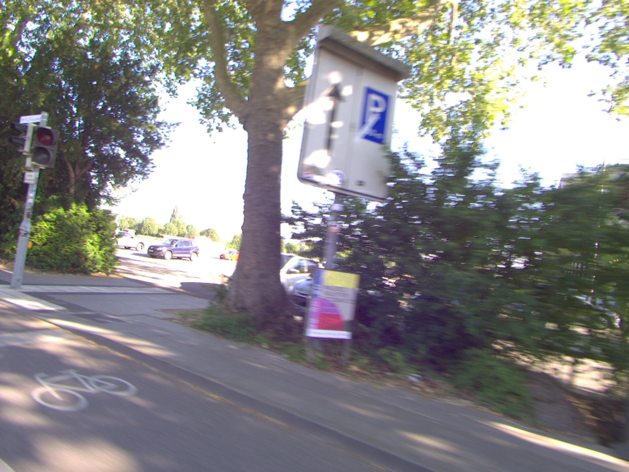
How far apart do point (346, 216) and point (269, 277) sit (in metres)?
1.64

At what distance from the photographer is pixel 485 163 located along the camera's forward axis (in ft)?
16.6

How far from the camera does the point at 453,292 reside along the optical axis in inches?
191

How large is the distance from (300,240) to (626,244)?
4.50 metres

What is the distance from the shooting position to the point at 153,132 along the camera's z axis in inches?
501

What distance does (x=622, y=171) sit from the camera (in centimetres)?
568

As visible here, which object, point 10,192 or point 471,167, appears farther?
point 10,192

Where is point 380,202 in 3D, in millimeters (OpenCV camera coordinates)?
(954, -461, 5657)

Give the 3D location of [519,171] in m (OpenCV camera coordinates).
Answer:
(3.19, -0.96, 6.17)

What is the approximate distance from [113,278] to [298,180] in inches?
378

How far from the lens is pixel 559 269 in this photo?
17.0ft

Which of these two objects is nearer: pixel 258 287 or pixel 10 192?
pixel 258 287

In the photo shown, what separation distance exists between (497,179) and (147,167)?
9782 millimetres

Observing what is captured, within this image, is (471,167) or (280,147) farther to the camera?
(280,147)

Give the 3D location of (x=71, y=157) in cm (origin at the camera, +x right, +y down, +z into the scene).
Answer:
(-690, -215, 1083)

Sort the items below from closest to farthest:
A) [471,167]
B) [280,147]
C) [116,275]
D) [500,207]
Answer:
1. [500,207]
2. [471,167]
3. [280,147]
4. [116,275]

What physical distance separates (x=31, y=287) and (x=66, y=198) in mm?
4239

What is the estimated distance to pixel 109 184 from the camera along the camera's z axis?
41.8 feet

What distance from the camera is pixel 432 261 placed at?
5211 mm

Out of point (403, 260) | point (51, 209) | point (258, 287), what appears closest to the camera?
point (403, 260)

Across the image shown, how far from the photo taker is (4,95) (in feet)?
33.0

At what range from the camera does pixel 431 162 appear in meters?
5.58

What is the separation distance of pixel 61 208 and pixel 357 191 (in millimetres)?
10295
